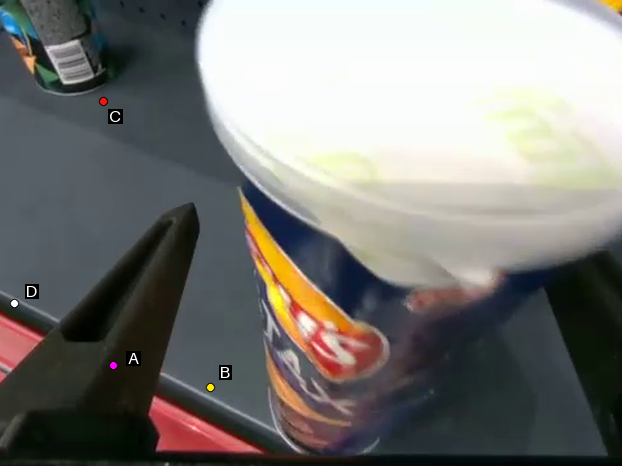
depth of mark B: 0.232 m
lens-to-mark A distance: 0.076 m
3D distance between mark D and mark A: 0.230 m
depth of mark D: 0.259 m
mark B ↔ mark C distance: 0.273 m
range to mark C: 0.376 m
